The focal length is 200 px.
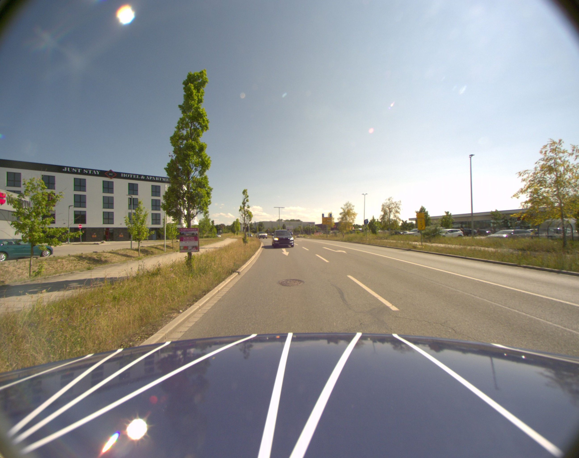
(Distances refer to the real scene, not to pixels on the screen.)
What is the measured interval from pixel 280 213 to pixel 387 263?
38254 mm

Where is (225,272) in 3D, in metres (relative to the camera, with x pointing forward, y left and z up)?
(6.98, 2.24, -1.42)

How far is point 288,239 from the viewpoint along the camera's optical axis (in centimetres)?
1809

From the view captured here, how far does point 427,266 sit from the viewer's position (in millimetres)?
9008

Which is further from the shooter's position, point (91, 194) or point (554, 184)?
point (91, 194)

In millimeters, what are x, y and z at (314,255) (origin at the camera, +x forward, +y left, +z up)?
(13206, -1538, -1553)

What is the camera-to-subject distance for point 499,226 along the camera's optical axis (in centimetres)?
5074

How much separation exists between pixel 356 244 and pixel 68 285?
20.8 metres

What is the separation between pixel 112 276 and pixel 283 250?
1110 centimetres

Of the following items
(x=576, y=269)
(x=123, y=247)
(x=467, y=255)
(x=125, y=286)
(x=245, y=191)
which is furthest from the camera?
(x=123, y=247)

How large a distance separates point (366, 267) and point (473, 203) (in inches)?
983

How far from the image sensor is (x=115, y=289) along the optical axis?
18.0 feet

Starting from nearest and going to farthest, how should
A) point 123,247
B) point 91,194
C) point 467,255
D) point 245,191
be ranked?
point 467,255, point 245,191, point 123,247, point 91,194

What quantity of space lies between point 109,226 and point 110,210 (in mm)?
3430

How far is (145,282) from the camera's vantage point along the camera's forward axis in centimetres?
635

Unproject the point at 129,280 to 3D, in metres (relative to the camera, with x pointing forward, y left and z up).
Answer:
(5.83, 4.63, -1.42)

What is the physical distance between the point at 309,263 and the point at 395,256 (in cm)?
585

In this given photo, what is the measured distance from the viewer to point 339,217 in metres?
45.5

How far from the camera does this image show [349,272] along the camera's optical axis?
309 inches

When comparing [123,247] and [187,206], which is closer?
[187,206]

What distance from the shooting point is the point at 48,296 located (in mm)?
5251

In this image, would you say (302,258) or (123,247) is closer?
(302,258)

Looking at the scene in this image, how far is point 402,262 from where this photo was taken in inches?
393
